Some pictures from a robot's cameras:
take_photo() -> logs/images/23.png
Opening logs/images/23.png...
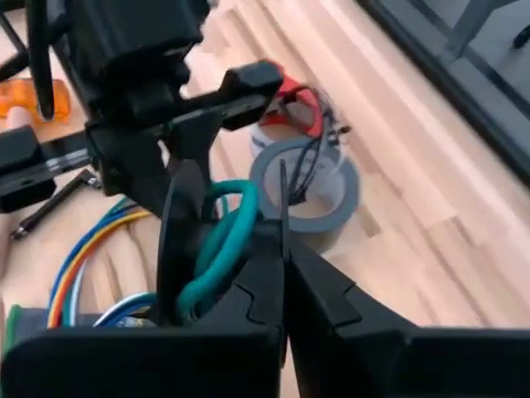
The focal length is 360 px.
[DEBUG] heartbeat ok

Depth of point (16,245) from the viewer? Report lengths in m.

0.370 metres.

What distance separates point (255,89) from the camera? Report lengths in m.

It's roughly 0.221 metres from the lens.

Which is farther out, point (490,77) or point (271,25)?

I'd go with point (490,77).

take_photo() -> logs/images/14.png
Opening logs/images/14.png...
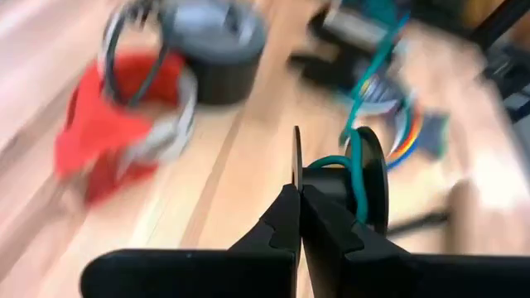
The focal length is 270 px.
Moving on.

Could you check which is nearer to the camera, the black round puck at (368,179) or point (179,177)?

It's the black round puck at (368,179).

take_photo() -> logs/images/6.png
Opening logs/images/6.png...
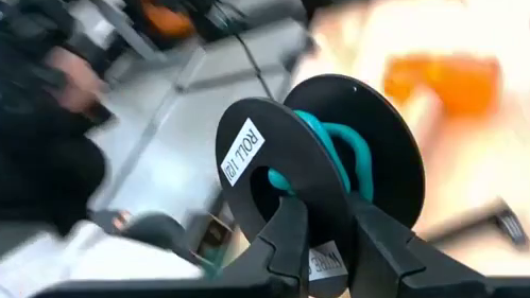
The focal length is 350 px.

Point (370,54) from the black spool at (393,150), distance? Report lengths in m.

Approximately 0.371 metres.

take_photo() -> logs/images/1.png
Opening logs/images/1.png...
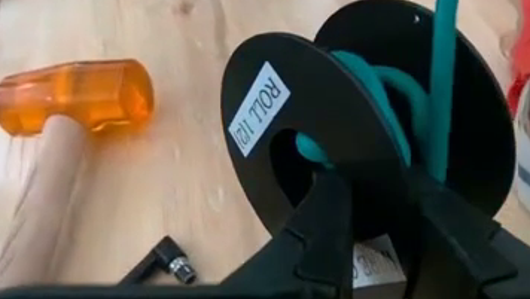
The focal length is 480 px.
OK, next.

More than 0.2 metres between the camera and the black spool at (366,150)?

no

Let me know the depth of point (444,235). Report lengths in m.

Close to 0.071 metres.

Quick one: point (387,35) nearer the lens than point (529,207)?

yes

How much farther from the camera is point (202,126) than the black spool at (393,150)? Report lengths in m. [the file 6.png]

Roughly 2.001 metres.

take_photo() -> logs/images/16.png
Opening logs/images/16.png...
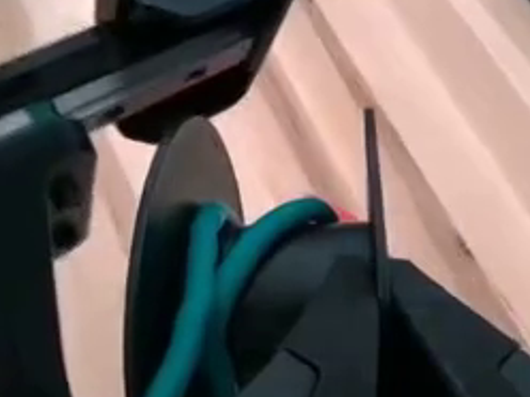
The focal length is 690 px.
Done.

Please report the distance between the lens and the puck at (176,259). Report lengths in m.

It's about 0.121 metres away.

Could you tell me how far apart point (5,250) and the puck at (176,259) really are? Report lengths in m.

~0.028 metres

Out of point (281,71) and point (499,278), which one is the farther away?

The more distant is point (281,71).

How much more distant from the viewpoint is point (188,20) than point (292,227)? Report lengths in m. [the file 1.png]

0.298 metres behind.

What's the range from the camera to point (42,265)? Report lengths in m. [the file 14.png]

Depth: 0.187 metres.

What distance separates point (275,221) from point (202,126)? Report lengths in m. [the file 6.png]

Roughly 2.066 metres in a straight line.

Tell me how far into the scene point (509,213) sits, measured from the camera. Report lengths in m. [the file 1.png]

It's roughly 0.231 metres from the lens.

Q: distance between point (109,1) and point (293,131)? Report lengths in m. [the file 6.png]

3.290 metres

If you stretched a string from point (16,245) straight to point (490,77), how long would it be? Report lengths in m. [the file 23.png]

Best guess: 1.923 metres.

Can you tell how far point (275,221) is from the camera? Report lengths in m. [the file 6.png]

Maybe 0.080 metres.

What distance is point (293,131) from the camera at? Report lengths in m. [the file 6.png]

Close to 0.095 metres.

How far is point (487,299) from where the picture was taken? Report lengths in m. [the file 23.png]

Somewhere near 0.369 metres.

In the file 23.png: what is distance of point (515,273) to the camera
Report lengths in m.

Around 0.383 metres.

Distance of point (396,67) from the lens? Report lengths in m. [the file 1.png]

That's 0.109 metres.

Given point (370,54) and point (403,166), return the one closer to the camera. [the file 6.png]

It's point (403,166).

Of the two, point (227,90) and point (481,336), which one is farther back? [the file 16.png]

Point (227,90) is further.

